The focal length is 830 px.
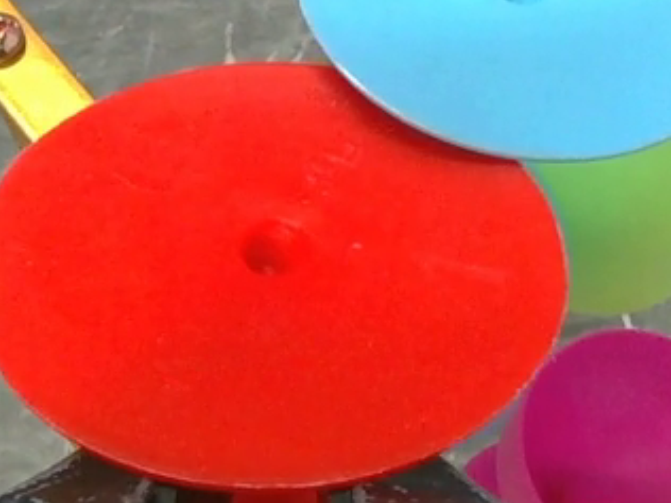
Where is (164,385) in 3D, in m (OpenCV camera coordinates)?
(-0.020, 0.016, 0.097)

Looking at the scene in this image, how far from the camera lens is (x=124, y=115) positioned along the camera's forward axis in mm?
122

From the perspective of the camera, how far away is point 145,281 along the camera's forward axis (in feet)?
0.345

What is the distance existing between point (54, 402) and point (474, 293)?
5.2 cm

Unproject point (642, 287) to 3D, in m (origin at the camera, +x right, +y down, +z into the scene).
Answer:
(0.100, 0.012, 0.274)

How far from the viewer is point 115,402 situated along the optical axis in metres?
0.095

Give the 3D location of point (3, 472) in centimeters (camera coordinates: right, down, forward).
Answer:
(-17.2, 11.5, 42.4)

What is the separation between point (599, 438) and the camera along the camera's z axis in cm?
33.2

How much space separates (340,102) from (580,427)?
0.239 m

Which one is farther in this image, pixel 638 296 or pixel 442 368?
pixel 638 296

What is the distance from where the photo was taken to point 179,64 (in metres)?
0.535

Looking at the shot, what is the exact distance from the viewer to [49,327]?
101 mm

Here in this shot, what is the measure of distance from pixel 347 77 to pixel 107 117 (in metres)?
0.037

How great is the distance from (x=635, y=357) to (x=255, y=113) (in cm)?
22.3

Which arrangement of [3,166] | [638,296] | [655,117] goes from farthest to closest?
1. [3,166]
2. [638,296]
3. [655,117]

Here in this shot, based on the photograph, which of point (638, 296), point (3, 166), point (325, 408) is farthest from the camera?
point (3, 166)

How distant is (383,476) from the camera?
90 mm

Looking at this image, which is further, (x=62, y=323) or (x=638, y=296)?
(x=638, y=296)

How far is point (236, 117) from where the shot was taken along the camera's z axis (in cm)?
12.2

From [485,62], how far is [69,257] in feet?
0.230

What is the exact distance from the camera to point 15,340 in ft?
0.329

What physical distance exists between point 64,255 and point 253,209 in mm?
26

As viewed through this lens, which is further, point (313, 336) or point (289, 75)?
point (289, 75)
